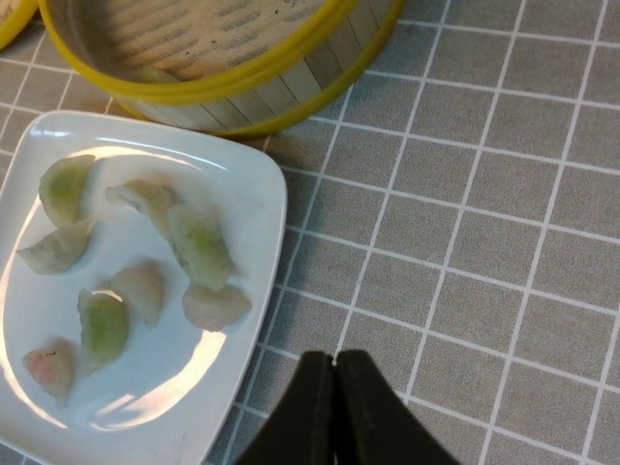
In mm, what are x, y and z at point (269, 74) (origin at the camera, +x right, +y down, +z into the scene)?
(-24, -96, 357)

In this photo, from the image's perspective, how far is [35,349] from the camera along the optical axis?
42.7 centimetres

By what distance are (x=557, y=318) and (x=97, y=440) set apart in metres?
0.301

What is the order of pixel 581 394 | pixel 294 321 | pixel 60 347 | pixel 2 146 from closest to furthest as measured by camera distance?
pixel 581 394 → pixel 294 321 → pixel 60 347 → pixel 2 146

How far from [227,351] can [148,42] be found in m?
0.235

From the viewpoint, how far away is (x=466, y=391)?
33.4 centimetres

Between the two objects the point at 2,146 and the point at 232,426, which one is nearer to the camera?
the point at 232,426

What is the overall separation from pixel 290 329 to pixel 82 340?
0.460 feet

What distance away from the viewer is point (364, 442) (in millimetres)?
81

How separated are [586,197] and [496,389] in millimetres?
122

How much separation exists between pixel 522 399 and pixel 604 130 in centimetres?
16.5

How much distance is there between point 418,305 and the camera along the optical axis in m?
0.355

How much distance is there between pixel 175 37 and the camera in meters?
0.432

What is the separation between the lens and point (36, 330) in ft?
1.414

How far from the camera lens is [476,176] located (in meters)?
0.364

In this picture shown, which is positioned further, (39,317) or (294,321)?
(39,317)

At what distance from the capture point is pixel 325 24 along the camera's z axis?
13.70 inches

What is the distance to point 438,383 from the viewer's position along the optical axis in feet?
1.114

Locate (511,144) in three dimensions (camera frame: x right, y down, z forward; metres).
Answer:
(0.125, -0.054, 0.363)

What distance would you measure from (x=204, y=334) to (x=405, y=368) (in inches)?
5.25

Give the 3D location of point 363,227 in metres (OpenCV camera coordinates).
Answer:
(0.035, -0.003, 0.379)

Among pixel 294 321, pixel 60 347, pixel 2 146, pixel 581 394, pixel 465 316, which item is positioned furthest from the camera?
pixel 2 146
